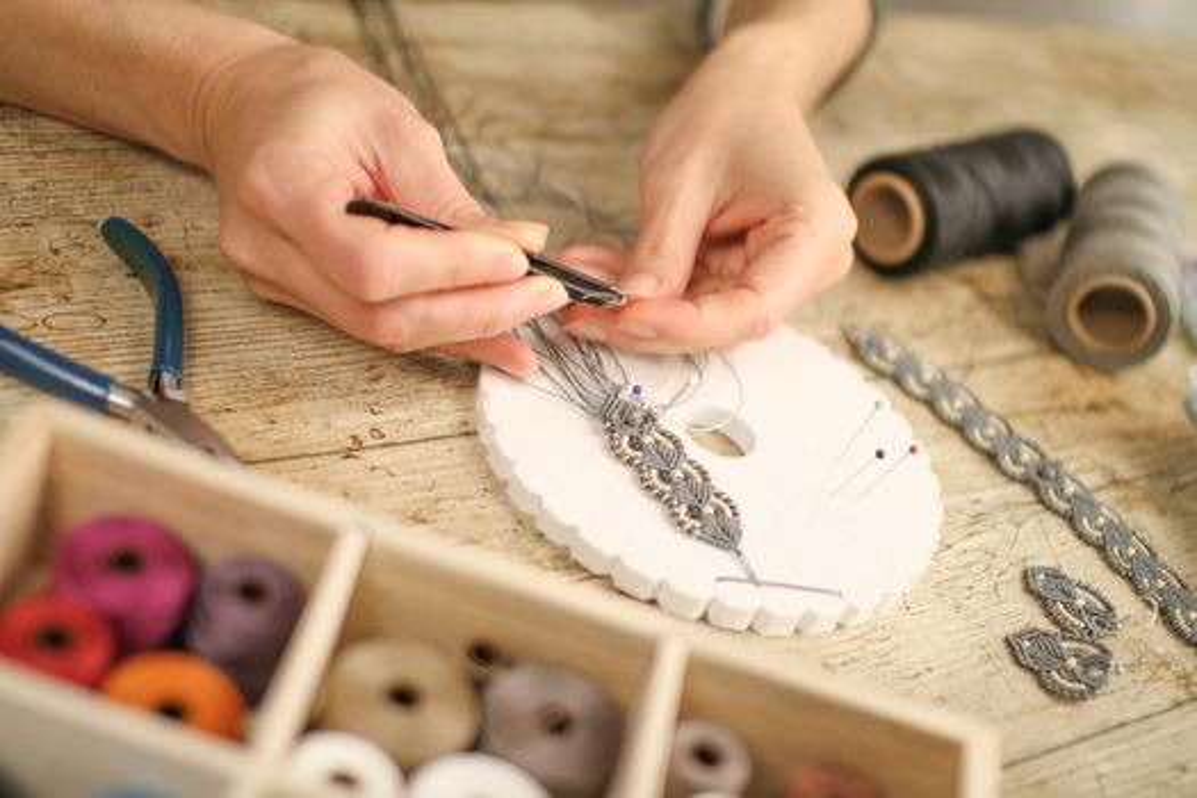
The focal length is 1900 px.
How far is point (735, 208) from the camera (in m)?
0.693
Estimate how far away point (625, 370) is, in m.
0.659
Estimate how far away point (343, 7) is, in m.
0.819
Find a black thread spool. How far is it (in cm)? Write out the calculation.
Position in the image: (958, 199)
Edge pixels: (860, 226), (1070, 172)
Size in the image = sqrt((1070 - 860)**2 + (226 - 172)**2) = 217 px
Physical size ~ 8.9 cm
Depth = focal length * physical size / size in the image = 1900 * 8.9 / 217 = 77.9 cm
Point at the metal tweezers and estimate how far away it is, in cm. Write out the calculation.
Position in the image: (536, 263)
Edge pixels: (352, 201), (625, 302)
Size in the image = sqrt((625 - 352)**2 + (302 - 201)**2) = 291 px
Physical size ~ 9.6 cm
Depth = focal length * physical size / size in the image = 1900 * 9.6 / 291 = 62.7 cm
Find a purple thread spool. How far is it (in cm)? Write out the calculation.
Position in the image: (245, 619)
Edge pixels: (247, 698), (254, 557)
Size in the image = sqrt((254 - 247)**2 + (698 - 557)**2) = 141 px
Physical size ~ 3.7 cm
Depth = focal length * physical size / size in the image = 1900 * 3.7 / 141 = 49.9 cm
